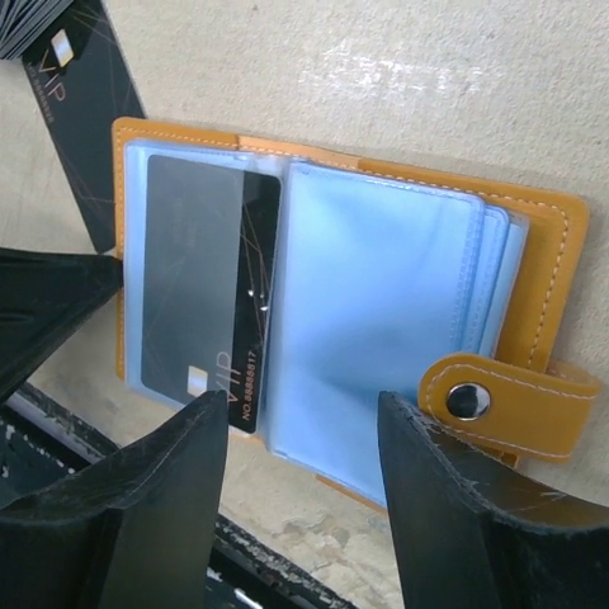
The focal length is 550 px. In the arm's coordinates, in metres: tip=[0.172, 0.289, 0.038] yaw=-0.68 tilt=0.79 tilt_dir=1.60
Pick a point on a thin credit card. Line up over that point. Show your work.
Thin credit card: pixel (212, 203)
Going straight down, the gripper lands at: (332, 389)
Gap right in the picture ≈ -0.042 m
Gap up in the picture ≈ 0.052 m
Picture right, in the arm's axes = (cos(yaw), sin(yaw)) = (cos(-0.68), sin(-0.68)) = (0.778, -0.629)
Picture up, in the arm's axes = (-sin(yaw), cos(yaw)) = (0.629, 0.778)
Move = gap right × picture right + gap up × picture up = -0.042 × (0.778, -0.629) + 0.052 × (0.629, 0.778) = (0.000, 0.067) m
Goal = tip + move = (0.172, 0.289) + (0.000, 0.067) = (0.172, 0.356) m
Length of the move = √(0.000² + 0.067²) = 0.067 m
Lined up to begin with (within 0.02 m)? 0.067 ≥ 0.02, so no
